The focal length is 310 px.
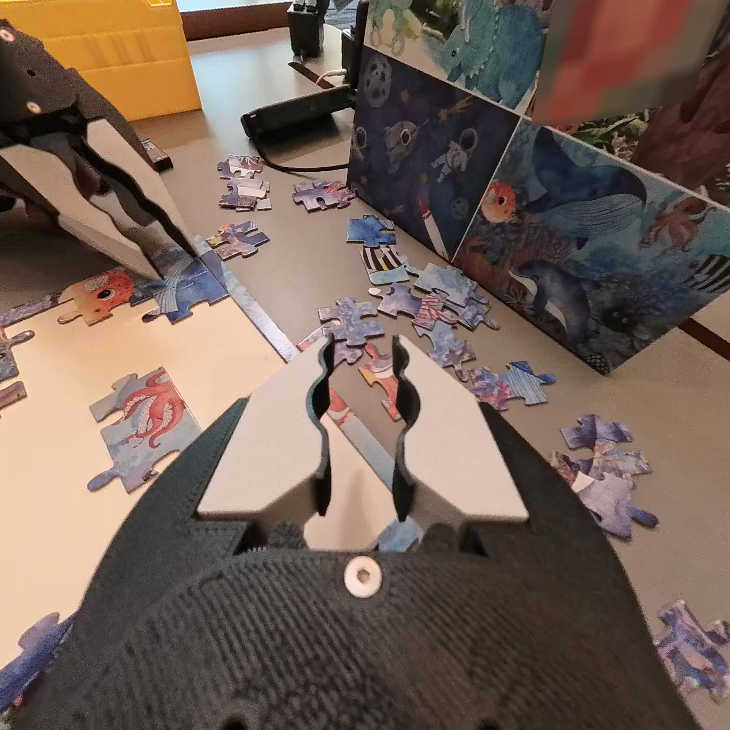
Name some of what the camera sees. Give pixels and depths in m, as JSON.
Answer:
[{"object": "upright picture board", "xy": [553, 221], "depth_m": 0.208}, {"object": "yellow box", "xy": [118, 59], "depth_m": 0.331}]

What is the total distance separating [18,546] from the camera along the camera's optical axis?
156 mm

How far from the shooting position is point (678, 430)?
0.687 feet

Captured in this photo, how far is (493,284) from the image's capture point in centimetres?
26.0

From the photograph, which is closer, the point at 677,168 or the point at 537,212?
the point at 677,168

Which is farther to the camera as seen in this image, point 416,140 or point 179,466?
point 416,140

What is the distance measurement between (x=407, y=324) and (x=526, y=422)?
0.363 ft

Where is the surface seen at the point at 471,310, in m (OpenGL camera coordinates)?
(0.088, 0.045, -0.253)

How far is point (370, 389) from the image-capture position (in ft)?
0.699

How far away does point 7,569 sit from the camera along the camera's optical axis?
0.151 metres

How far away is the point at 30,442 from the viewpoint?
0.182 metres

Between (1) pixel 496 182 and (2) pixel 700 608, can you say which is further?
(1) pixel 496 182

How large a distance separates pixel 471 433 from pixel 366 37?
320 millimetres

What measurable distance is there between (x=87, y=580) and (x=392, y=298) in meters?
0.249

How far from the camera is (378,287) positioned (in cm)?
26.4

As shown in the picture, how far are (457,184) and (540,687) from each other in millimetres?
280

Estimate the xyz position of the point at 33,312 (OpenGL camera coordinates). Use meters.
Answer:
(-0.246, 0.039, -0.228)

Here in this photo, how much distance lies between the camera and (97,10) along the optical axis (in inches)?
11.73
